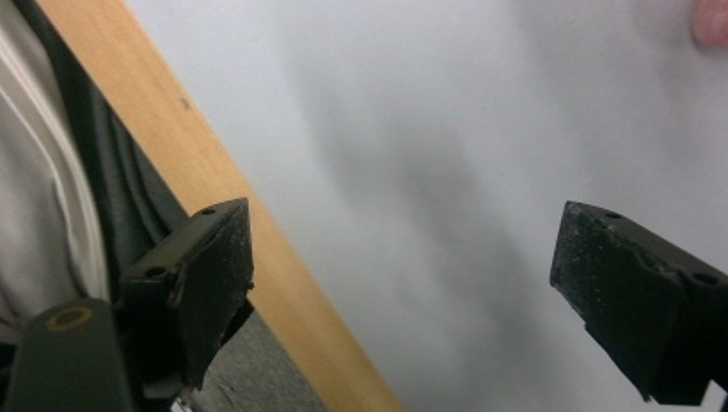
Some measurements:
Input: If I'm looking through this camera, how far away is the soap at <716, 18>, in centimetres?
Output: 10.1
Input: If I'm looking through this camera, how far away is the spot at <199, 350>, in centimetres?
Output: 6.9
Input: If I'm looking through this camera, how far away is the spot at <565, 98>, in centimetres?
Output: 12.8
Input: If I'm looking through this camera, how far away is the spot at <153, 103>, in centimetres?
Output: 16.2
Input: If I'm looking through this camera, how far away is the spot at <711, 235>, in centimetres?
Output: 13.4
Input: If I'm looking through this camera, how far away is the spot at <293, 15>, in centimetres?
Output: 13.4
